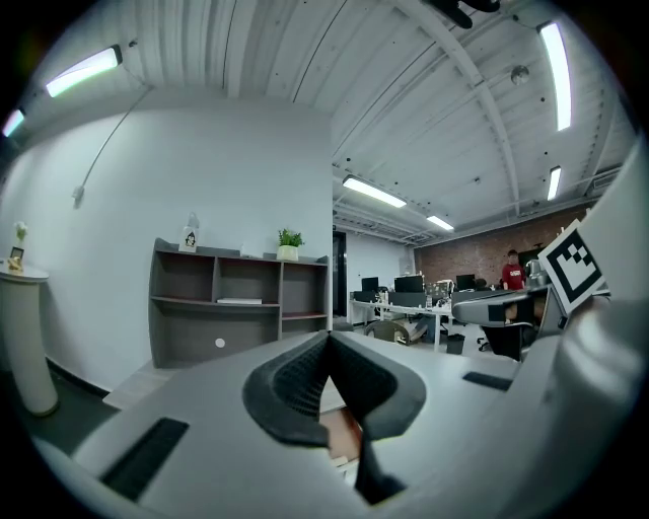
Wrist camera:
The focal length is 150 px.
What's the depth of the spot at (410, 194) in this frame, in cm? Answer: 241.5 cm
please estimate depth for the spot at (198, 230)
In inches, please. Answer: 24.1 in
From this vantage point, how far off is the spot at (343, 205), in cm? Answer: 266.7 cm
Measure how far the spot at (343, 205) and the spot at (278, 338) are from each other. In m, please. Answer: 2.476 m
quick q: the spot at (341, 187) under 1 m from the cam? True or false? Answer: false
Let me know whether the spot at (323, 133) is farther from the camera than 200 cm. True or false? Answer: false
